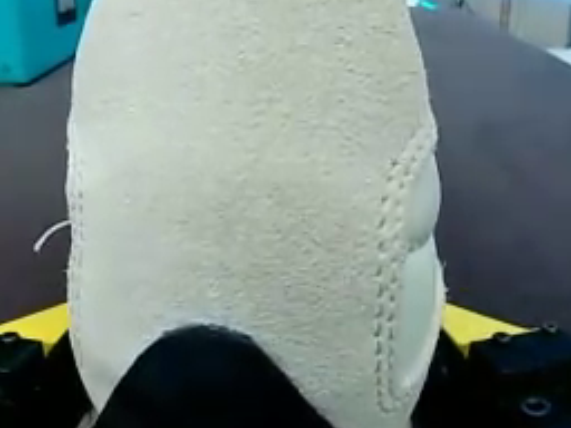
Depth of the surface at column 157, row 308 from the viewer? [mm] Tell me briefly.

Close to 69mm.

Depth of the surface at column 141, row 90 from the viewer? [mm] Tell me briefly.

Close to 67mm.

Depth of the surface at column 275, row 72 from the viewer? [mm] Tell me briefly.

Close to 65mm.

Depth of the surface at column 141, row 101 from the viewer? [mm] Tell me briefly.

Close to 67mm.

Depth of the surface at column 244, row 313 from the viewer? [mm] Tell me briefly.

Close to 68mm.

